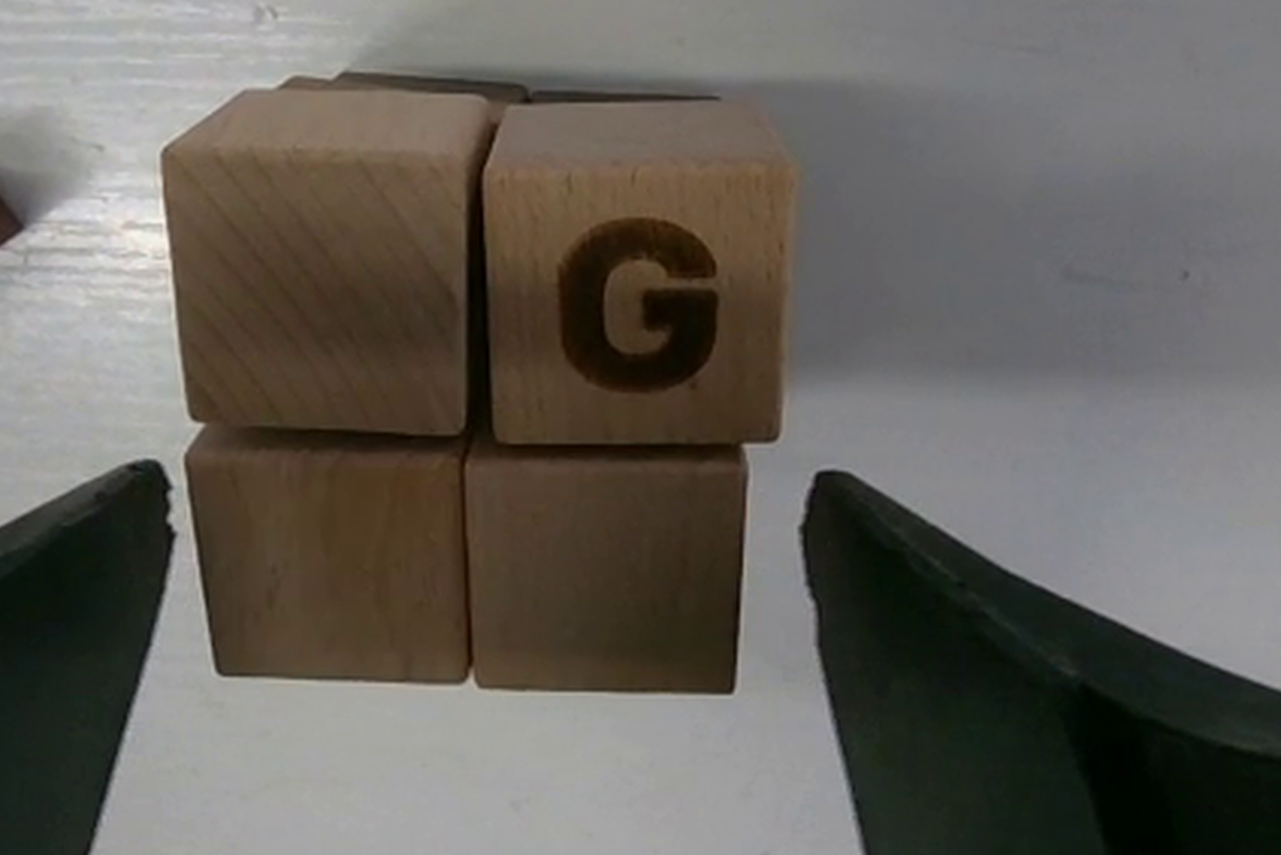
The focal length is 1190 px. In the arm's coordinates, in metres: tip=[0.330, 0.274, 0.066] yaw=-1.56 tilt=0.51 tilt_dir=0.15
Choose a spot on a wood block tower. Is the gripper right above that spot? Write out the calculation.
Wood block tower: at (472, 388)
Going straight down, the gripper lands at: (482, 498)
Gap right in the image ≈ 0.001 m
Gap up in the image ≈ 0.020 m
Image right, in the arm's axes = (cos(yaw), sin(yaw)) = (cos(-1.56), sin(-1.56)) = (0.011, -1.000)
Image up, in the arm's axes = (-sin(yaw), cos(yaw)) = (1.000, 0.011)
Move = gap right × image right + gap up × image up = 0.001 × (0.011, -1.000) + 0.020 × (1.000, 0.011) = (0.020, -0.001) m
Target = tip + move = (0.330, 0.274) + (0.020, -0.001) = (0.350, 0.273) m
Length of the move = √(0.020² + (-0.001)²) = 0.02002 m
Lined up (within 0.02 m)? 0.02002 ≥ 0.02, so no
